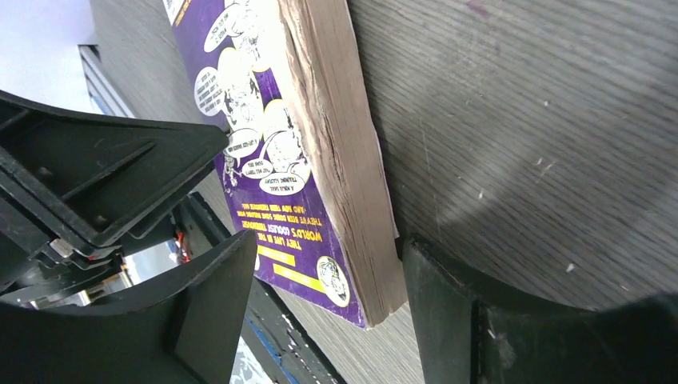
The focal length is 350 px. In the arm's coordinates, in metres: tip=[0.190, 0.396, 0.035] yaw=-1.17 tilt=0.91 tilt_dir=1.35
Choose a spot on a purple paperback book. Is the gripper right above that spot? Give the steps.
Purple paperback book: pixel (272, 195)
Where the gripper would land: (327, 238)
Gap right in the image ≈ -0.033 m
Gap up in the image ≈ 0.011 m
Image right, in the arm's axes = (cos(yaw), sin(yaw)) = (cos(-1.17), sin(-1.17)) = (0.390, -0.921)
Image up, in the arm's axes = (-sin(yaw), cos(yaw)) = (0.921, 0.390)
Move = gap right × image right + gap up × image up = -0.033 × (0.390, -0.921) + 0.011 × (0.921, 0.390) = (-0.003, 0.035) m
Goal = tip + move = (0.190, 0.396) + (-0.003, 0.035) = (0.187, 0.431) m
Distance to move = √((-0.003)² + 0.035²) = 0.035 m
Lined up (within 0.02 m)? 0.035 ≥ 0.02, so no
